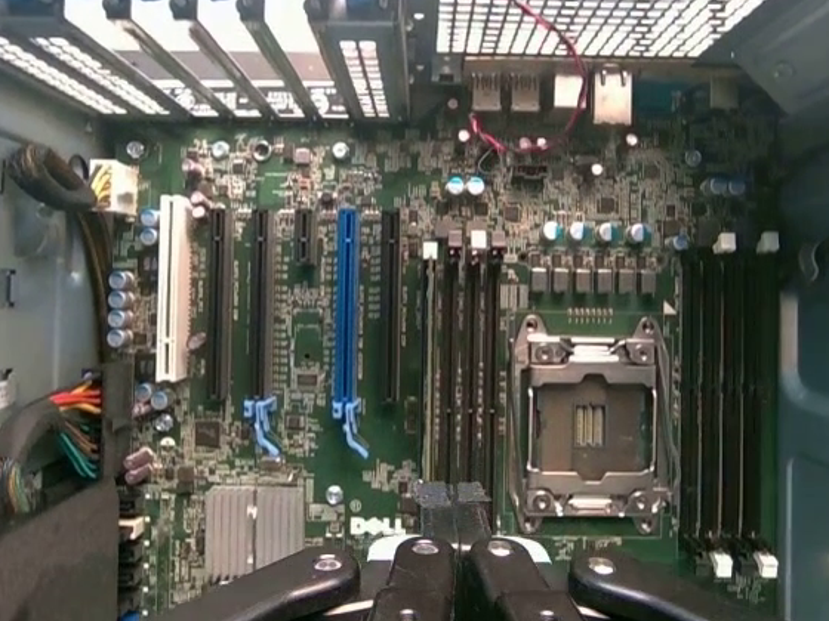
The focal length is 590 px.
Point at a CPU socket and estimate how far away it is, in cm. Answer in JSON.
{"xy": [592, 451], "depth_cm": 27.7}
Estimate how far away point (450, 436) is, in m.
0.276
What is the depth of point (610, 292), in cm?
28.0
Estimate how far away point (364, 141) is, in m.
0.284
